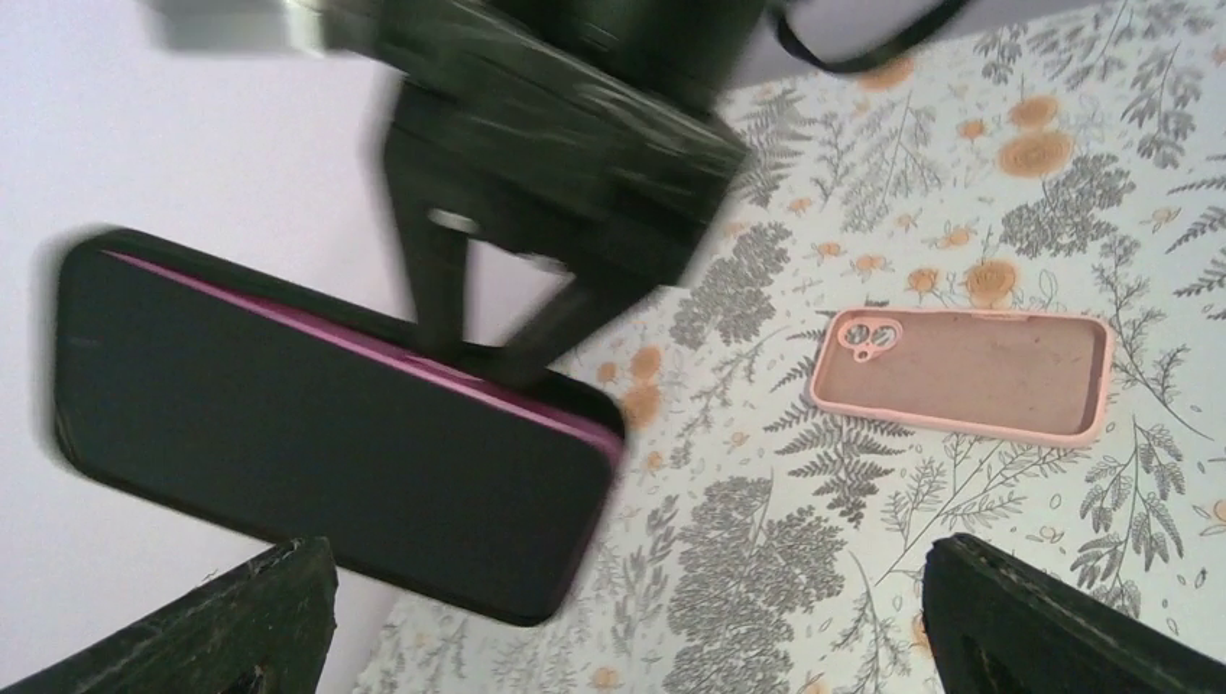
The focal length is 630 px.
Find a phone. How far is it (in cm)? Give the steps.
Position in the image: (249, 411)
Opposite edges: (54, 335), (597, 521)
Size in the image = √((597 − 54)² + (521 − 335)²) = 574 px
Real size ≈ 14.5 cm
Depth = focal length × real size ÷ size in the image = 630 × 14.5 ÷ 574 = 15.9 cm
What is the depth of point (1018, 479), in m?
0.319
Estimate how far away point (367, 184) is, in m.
0.482
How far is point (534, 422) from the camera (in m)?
0.156
